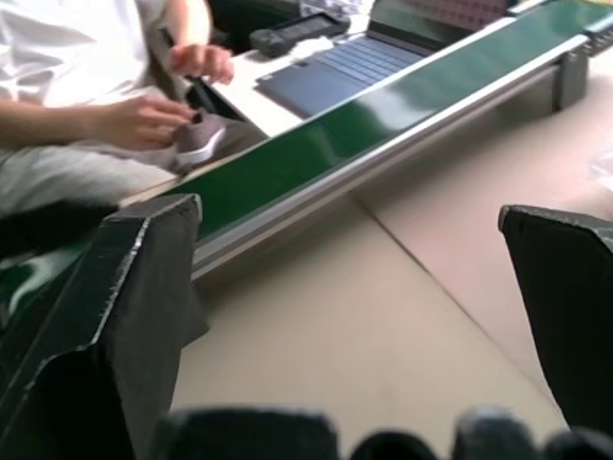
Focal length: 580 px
which one is more distant the surface at <584, 136> or the seated person at pixel <41, 47>
The seated person at pixel <41, 47>

Can you tell how far the surface at <535, 64> is from the camera?
0.511 m

Answer this for the image: the surface at <168, 382> closer to the camera than the surface at <312, 21>? (yes/no)
Yes

Report the point-to-point distance between the seated person at pixel <41, 47> and the surface at <535, 64>.
0.756 m

From the camera, how far is the surface at <172, 363>?
0.085 m

What's the distance to the surface at <514, 79> from the camera position?
0.502 m

